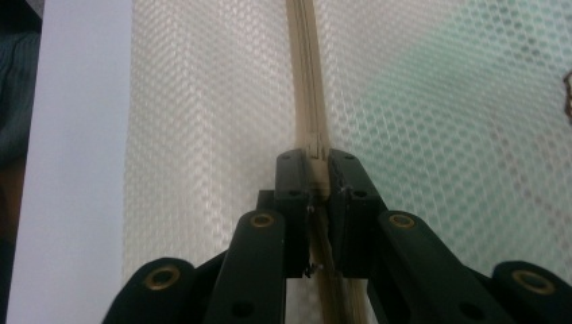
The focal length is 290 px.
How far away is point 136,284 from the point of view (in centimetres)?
5.2

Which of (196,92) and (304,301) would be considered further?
(196,92)

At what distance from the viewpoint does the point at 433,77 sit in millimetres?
124

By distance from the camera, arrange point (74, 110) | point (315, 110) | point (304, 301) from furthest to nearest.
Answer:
point (74, 110) → point (315, 110) → point (304, 301)

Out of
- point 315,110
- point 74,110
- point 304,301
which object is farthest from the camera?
point 74,110

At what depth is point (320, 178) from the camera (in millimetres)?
95

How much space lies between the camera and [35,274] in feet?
0.40

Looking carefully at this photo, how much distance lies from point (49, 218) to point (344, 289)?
12.7 cm

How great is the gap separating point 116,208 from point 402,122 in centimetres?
12.5

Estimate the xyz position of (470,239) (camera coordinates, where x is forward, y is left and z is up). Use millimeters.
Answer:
(107, -68, -28)

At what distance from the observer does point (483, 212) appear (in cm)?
10.8

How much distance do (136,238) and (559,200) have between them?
0.529 ft

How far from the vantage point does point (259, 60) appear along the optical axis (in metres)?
0.13

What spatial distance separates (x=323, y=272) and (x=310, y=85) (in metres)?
0.07

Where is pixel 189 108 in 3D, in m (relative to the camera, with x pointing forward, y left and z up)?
(0.126, 0.041, 0.023)

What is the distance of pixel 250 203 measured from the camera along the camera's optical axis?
11.5 centimetres

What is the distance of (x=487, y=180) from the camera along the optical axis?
0.363ft

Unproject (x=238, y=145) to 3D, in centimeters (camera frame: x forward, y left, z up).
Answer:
(12.2, 1.9, 0.7)

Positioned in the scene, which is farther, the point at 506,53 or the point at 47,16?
the point at 47,16

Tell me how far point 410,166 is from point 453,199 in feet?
0.06

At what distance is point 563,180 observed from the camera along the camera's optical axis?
105mm

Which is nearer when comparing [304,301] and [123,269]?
[304,301]

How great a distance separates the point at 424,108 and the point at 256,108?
69mm
